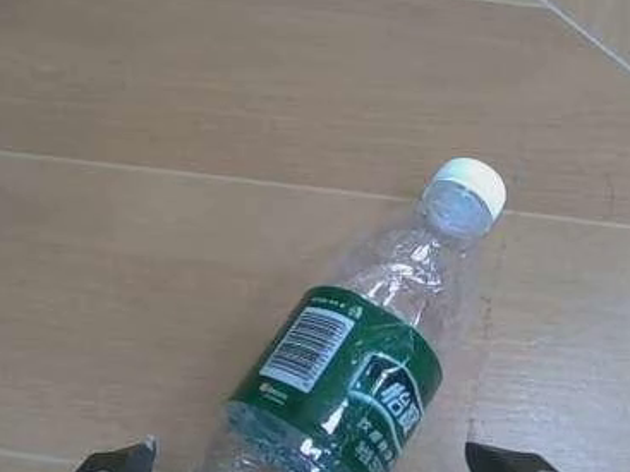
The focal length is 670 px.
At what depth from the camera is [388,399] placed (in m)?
0.218

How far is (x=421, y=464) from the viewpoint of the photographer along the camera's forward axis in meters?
0.259

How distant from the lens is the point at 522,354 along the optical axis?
0.935 ft

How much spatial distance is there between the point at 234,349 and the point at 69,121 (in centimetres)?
14.7

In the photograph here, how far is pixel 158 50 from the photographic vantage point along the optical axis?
0.360 metres

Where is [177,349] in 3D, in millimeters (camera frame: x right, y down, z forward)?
(-58, 48, 277)

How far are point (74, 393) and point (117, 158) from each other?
11.8cm

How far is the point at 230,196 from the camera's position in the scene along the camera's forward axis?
12.46 inches

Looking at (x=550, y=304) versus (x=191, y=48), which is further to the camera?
(x=191, y=48)

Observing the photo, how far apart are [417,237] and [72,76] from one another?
0.661 feet

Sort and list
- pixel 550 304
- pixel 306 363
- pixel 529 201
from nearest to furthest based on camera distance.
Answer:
pixel 306 363
pixel 550 304
pixel 529 201

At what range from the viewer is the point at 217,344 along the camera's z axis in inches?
10.99

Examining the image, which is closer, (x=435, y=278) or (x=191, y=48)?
(x=435, y=278)

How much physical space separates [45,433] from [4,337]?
0.155 feet

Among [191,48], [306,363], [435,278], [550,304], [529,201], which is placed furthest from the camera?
[191,48]

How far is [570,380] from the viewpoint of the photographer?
281 millimetres

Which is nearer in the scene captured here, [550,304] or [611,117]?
[550,304]

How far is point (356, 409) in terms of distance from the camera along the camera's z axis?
0.212 meters

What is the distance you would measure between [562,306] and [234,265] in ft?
0.477

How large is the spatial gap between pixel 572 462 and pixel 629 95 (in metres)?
0.199

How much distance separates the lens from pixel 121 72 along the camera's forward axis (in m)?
0.351

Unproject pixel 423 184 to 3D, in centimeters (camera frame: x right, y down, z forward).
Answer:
(5.1, -2.4, 32.6)

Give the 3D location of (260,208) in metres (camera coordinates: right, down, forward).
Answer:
(-0.026, -0.012, 0.314)
